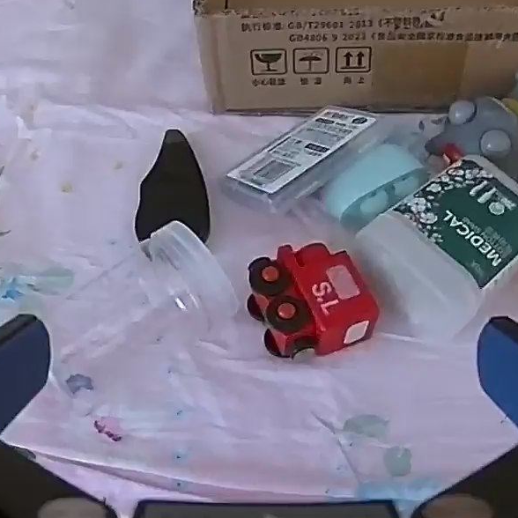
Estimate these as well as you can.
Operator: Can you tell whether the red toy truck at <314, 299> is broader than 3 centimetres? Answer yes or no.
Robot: Yes.
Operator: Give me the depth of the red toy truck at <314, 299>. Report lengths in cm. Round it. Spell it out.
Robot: Twenty-nine centimetres.
